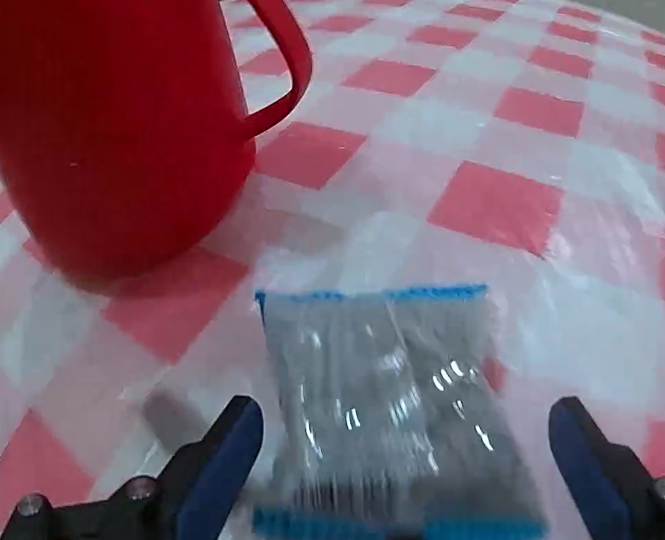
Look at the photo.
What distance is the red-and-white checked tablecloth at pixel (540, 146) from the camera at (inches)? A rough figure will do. About 8 inches.
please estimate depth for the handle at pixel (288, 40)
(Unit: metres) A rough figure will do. The camera is 0.14 metres from the handle at pixel (288, 40).
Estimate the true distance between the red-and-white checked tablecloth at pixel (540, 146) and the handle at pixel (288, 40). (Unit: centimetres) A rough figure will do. I'd say 15 centimetres.
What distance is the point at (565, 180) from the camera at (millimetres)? Maybe 188 millimetres.
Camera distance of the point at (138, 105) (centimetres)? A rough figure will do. That's 14 centimetres.
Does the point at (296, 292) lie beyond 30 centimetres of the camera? No.
